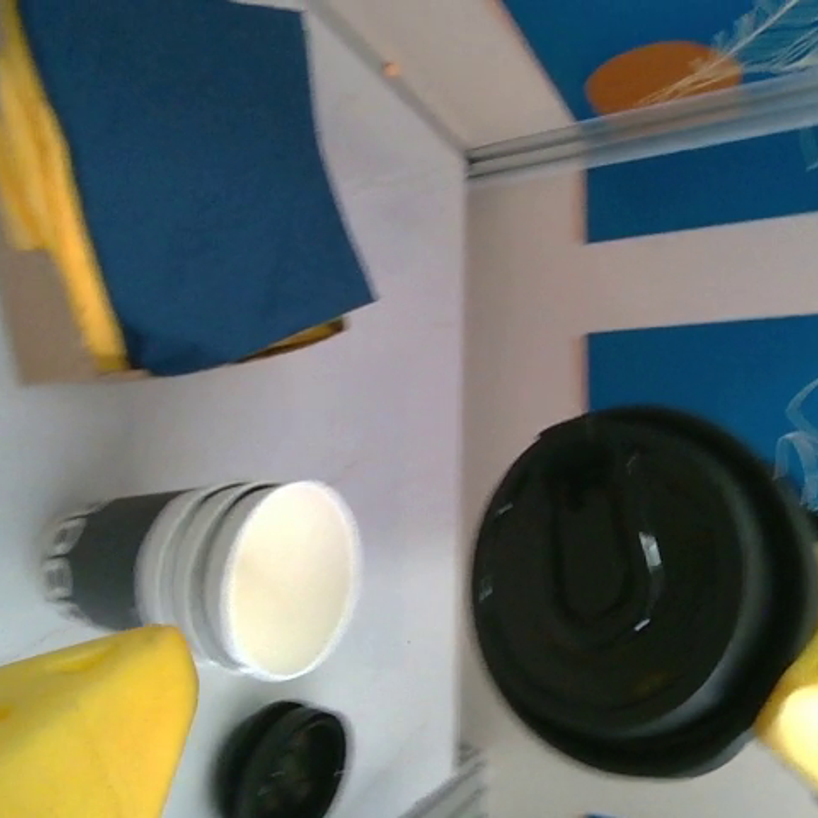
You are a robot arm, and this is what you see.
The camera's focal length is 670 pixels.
Question: Which way is the black lid at (x=645, y=571) from the fingertips, left or right, and how far? Answer in a sentence.
Answer: Compared with the fingertips, the black lid at (x=645, y=571) sits off to the side by 3 cm right.

